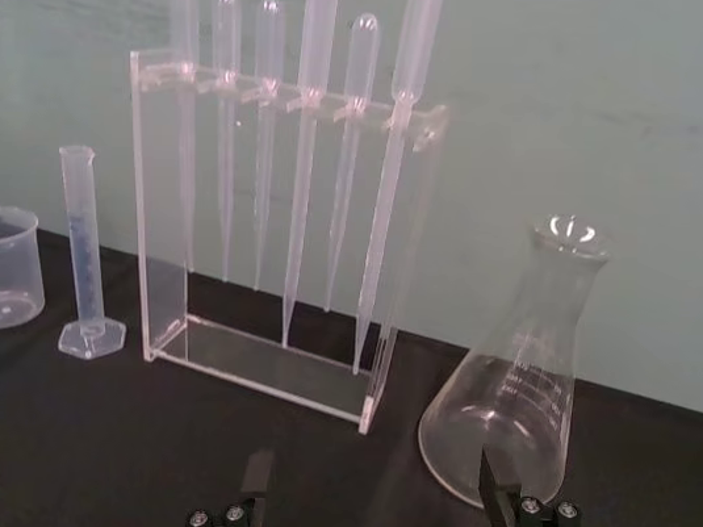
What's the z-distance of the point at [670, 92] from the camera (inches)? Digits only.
19.9
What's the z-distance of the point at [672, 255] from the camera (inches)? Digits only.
22.2
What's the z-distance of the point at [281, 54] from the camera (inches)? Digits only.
10.2
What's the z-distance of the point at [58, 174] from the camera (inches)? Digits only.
30.6
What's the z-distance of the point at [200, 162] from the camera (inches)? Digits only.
27.6
